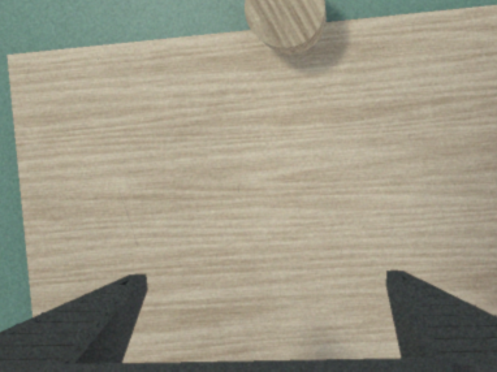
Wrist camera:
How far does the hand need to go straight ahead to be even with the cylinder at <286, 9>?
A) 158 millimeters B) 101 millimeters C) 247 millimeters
B) 101 millimeters
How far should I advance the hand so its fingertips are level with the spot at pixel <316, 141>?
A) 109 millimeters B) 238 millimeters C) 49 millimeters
A) 109 millimeters
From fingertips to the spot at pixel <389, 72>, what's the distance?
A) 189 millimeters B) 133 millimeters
B) 133 millimeters
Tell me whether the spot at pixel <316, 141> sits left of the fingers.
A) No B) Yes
A) No
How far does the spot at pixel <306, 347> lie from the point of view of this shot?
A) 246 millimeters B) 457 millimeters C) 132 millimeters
A) 246 millimeters
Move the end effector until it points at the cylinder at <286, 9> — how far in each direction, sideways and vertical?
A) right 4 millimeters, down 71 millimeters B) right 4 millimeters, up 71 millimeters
B) right 4 millimeters, up 71 millimeters
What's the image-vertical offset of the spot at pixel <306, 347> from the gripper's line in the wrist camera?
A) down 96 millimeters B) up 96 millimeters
A) down 96 millimeters
